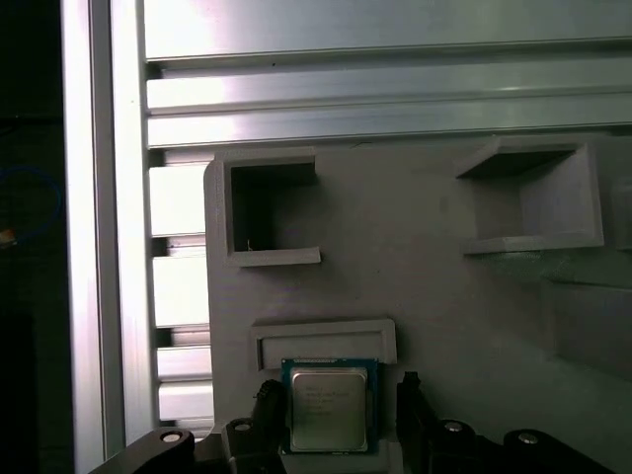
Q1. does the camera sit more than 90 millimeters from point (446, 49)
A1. yes

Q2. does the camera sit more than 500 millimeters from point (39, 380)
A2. yes

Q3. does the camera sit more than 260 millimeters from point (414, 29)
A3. no

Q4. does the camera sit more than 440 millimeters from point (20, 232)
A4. yes

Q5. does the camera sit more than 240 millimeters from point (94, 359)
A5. no

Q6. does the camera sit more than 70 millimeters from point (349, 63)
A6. yes

